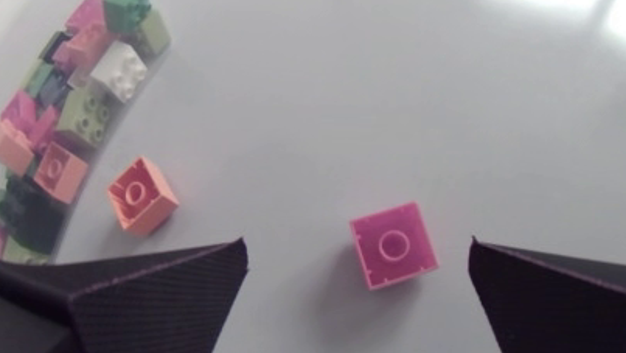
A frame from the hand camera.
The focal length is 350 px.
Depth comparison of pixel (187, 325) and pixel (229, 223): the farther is pixel (229, 223).
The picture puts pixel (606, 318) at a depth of 4.0 centimeters.
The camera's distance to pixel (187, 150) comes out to 20.7 centimeters.
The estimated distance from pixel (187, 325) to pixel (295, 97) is 15.7 centimeters.
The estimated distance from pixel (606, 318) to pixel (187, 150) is 21.2 centimeters.
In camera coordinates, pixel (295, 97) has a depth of 20.6 centimeters.
